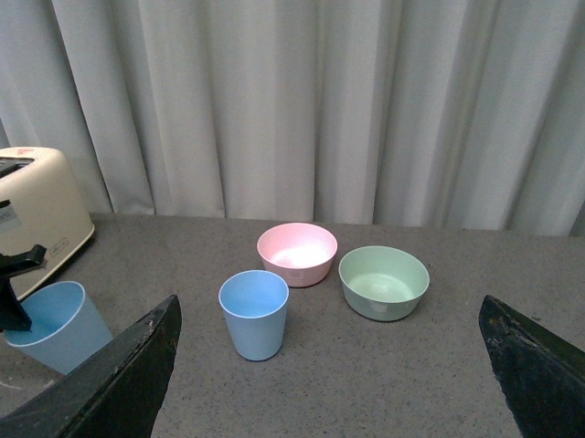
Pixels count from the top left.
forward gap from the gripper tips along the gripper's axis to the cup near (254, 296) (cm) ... 27
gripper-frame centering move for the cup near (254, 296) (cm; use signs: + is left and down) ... (+6, +23)
